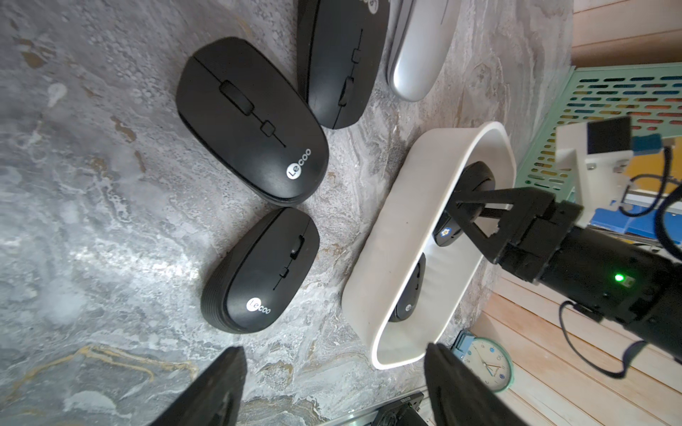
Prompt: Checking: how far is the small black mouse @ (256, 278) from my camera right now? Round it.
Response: Around 16 cm.

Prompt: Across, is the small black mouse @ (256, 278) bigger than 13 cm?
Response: No

